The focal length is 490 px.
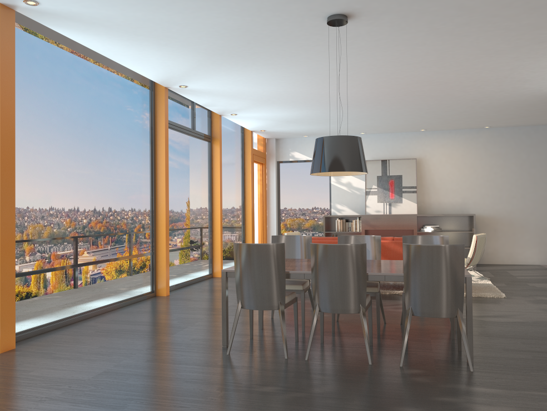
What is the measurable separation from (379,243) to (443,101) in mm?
4306

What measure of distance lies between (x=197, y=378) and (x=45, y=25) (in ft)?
12.5

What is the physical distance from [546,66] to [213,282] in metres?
6.14

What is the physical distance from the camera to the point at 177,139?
824 cm

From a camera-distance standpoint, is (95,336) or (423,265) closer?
(423,265)

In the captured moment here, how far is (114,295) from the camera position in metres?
6.45

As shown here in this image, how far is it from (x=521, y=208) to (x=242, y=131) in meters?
6.62

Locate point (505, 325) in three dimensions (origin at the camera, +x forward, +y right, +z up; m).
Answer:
(5.26, 2.48, -1.28)

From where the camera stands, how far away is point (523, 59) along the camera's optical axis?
626 cm

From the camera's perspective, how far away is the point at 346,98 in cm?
834

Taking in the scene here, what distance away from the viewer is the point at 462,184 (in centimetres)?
1156

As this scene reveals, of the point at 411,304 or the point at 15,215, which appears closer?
the point at 411,304

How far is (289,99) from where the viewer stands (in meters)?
8.34

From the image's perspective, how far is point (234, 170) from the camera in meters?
10.9

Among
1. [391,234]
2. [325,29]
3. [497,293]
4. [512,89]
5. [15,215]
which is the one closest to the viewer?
[15,215]

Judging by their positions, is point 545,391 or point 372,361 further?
point 372,361

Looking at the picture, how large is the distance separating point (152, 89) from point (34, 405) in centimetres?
523

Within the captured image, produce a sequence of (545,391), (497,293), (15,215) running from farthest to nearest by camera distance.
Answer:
1. (497,293)
2. (15,215)
3. (545,391)

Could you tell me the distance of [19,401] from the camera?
10.7 feet

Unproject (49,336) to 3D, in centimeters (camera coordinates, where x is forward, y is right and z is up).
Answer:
(501, -227, -133)

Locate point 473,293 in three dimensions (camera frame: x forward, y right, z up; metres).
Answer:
(7.08, 2.88, -1.27)

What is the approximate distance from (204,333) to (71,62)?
343 centimetres

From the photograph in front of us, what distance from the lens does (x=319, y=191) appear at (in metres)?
12.5
